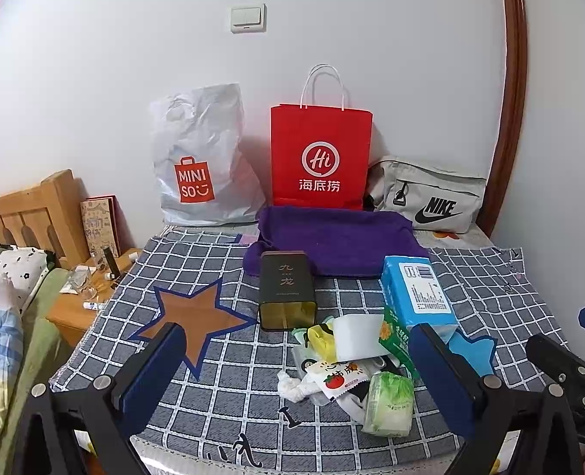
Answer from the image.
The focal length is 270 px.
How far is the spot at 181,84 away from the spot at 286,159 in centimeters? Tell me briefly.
Around 37.5 cm.

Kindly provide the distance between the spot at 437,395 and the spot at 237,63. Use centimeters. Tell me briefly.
Best guess: 73.7 cm.

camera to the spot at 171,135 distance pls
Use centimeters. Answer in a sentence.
That's 48.0 cm.

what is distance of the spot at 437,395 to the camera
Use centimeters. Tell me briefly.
Around 7.2 cm.

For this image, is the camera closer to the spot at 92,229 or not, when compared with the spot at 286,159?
No.

